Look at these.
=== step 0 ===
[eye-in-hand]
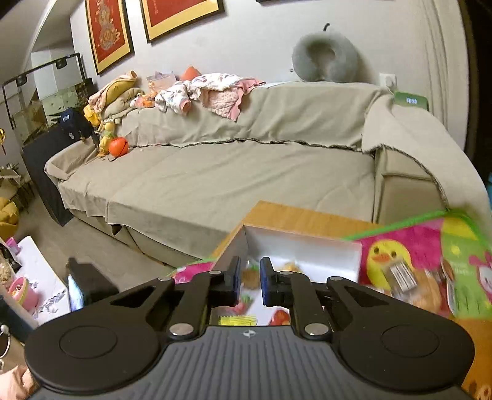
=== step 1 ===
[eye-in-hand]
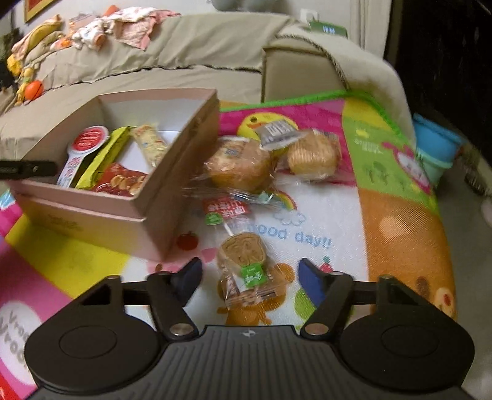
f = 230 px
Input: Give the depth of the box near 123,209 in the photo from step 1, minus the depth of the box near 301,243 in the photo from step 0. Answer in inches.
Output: -8.7 inches
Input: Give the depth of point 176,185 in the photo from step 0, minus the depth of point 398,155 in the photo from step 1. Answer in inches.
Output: 22.7 inches
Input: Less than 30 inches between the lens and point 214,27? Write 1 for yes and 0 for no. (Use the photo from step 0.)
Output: 0
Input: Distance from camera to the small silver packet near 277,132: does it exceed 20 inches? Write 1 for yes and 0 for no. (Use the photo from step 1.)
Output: 0
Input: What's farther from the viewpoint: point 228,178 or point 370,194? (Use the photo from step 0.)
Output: point 228,178
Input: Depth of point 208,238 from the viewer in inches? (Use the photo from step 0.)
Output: 28.0 inches
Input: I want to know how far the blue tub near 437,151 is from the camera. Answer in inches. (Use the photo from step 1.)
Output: 30.3 inches
